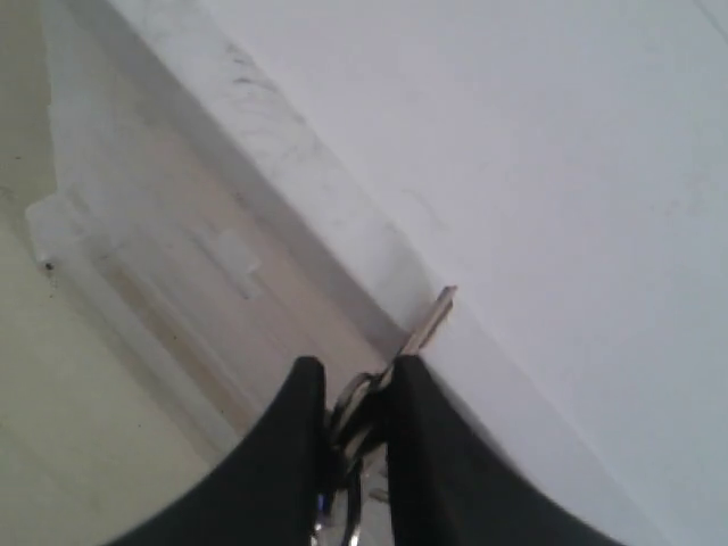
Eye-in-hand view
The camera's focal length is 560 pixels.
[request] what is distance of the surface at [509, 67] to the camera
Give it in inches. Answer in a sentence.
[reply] Along the camera's viewing axis, the surface at [509, 67] is 6.9 inches out.
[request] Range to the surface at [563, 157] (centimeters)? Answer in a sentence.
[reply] In camera coordinates, the surface at [563, 157] has a depth of 17.3 centimeters.
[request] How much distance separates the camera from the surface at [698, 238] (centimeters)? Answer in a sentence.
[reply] In camera coordinates, the surface at [698, 238] has a depth of 18.6 centimeters.
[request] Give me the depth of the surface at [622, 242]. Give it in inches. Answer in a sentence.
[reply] The surface at [622, 242] sits 6.8 inches from the camera.
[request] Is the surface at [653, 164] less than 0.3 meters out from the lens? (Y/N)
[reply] Y
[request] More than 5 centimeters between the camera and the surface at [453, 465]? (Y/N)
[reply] Y
